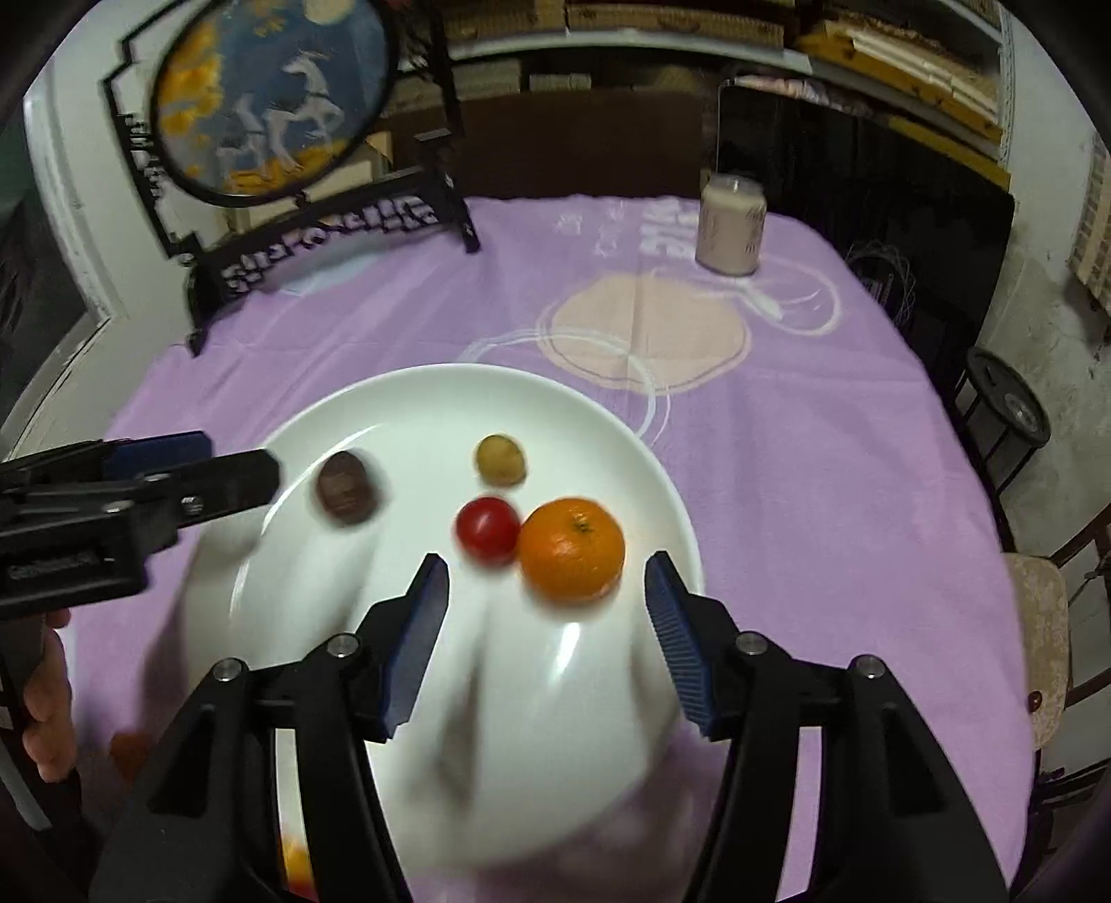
width (the big orange @ (569, 544)): 43 millimetres
the glossy white plate depth value: 152 millimetres
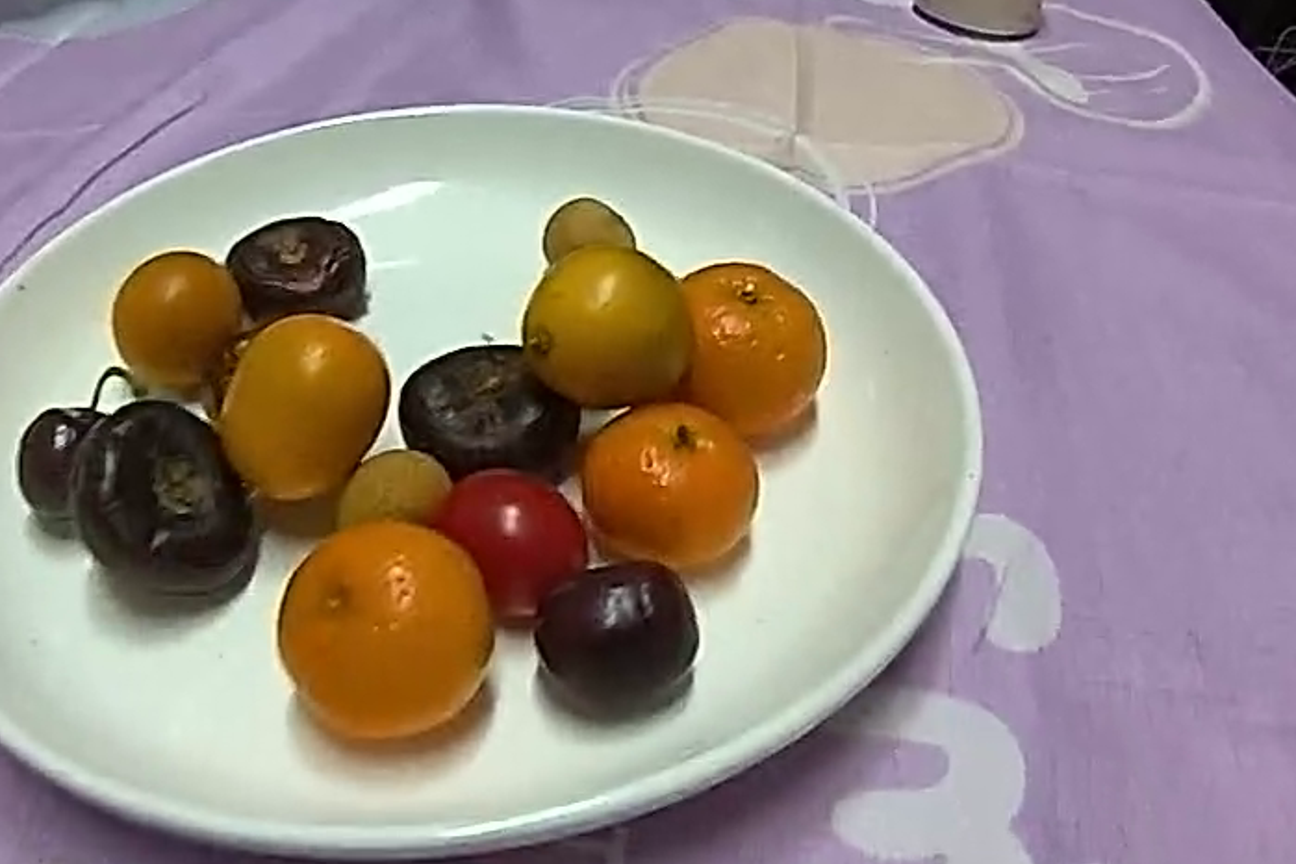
width (the dark fruit @ (618, 629)): 31 millimetres
the dark fruit @ (618, 629) depth value: 214 millimetres
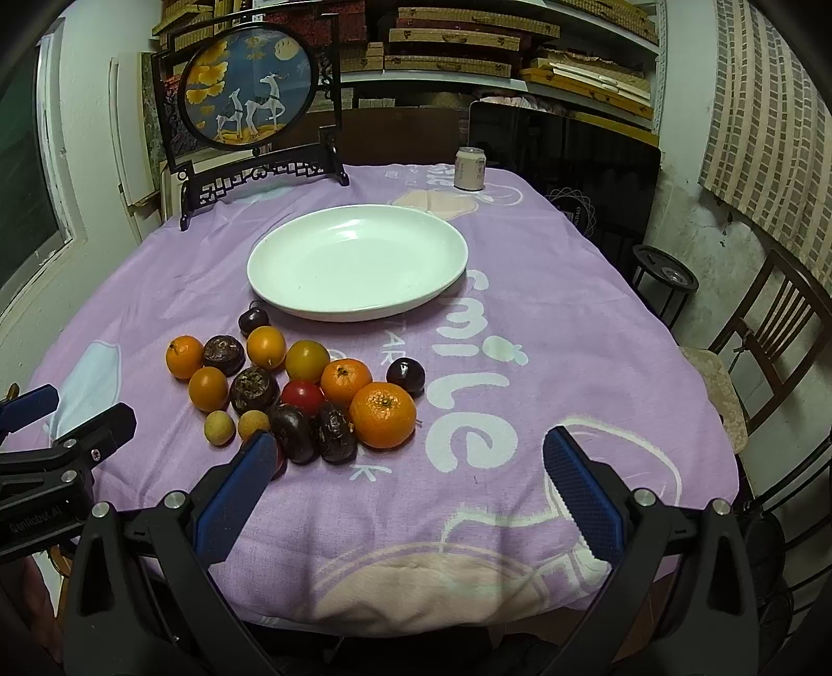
the red tomato depth value: 223 millimetres
